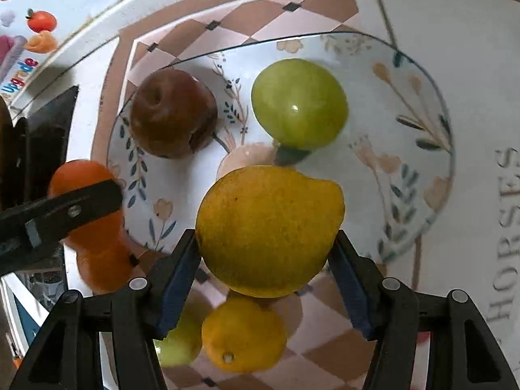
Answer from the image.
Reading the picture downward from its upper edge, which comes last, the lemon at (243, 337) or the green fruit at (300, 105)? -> The lemon.
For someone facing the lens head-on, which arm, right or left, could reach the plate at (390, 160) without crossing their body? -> Left.
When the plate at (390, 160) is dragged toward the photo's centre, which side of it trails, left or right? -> Right.
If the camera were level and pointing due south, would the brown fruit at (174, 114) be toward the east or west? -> East.
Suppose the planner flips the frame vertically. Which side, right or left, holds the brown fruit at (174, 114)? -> Left.
